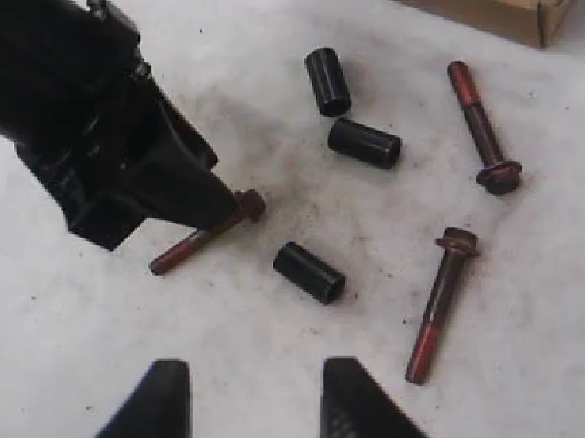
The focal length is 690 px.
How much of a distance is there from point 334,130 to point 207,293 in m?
0.11

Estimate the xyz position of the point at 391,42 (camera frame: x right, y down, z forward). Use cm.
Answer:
(5.3, -9.5, 37.6)

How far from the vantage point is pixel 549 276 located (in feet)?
1.04

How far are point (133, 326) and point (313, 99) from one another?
161mm

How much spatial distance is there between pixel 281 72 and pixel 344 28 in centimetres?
4.3

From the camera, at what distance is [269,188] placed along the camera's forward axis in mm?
374

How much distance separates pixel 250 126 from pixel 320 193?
62 mm

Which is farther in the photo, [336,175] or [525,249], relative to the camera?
[336,175]

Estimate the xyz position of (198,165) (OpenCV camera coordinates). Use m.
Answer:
(-0.040, -0.023, 0.292)

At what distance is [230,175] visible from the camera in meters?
0.39

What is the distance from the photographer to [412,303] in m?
0.33

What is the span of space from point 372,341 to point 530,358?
0.07 m

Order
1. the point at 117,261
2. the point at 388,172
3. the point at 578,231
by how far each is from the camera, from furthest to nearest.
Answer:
the point at 117,261, the point at 388,172, the point at 578,231

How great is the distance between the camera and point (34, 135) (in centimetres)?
26.2

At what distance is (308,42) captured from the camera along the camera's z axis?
39.3 cm

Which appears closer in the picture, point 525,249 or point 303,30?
point 525,249

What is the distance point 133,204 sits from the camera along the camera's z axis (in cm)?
27.7

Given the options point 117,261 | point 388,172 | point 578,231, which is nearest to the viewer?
point 578,231

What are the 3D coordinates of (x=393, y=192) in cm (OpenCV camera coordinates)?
(5.1, -1.4, 35.1)

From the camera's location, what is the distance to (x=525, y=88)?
0.34m

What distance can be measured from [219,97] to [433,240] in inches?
5.99

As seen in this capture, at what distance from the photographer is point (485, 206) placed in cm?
33.4

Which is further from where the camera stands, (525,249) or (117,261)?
(117,261)
